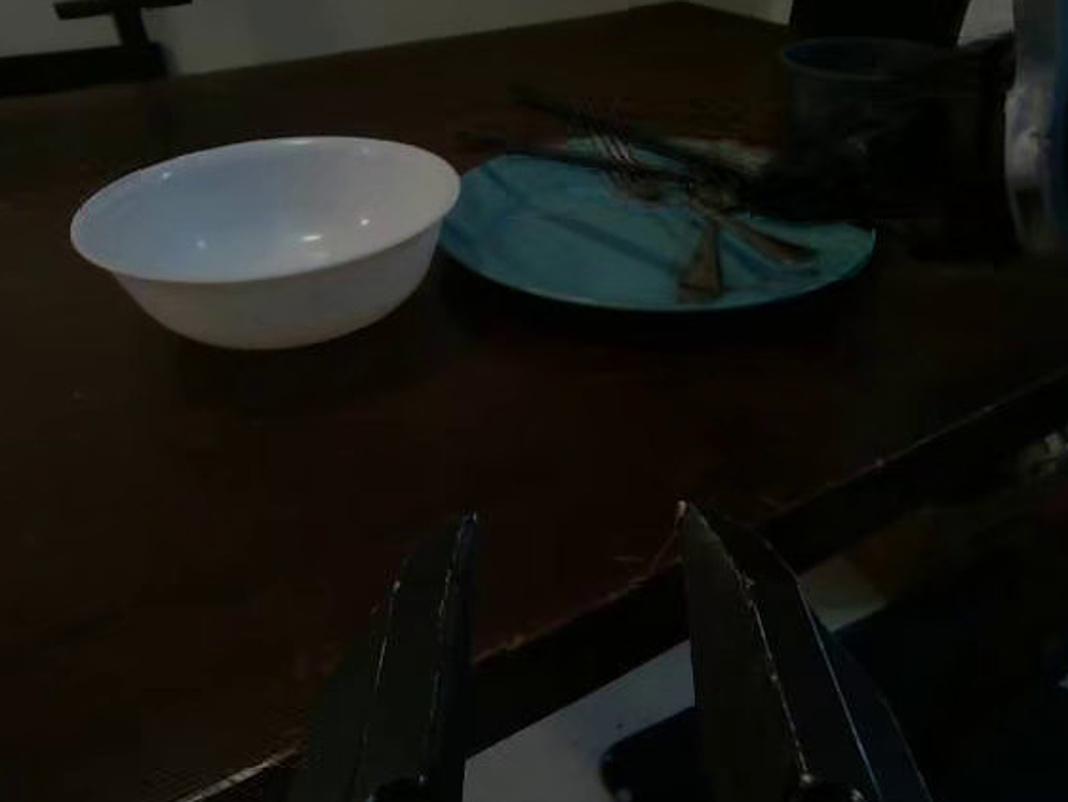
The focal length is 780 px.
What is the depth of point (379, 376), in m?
0.293
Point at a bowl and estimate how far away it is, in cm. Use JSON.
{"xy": [263, 242], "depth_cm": 35.8}
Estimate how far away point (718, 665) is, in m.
0.089
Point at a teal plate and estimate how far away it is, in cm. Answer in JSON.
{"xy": [541, 227], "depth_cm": 38.7}
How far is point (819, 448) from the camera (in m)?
0.252
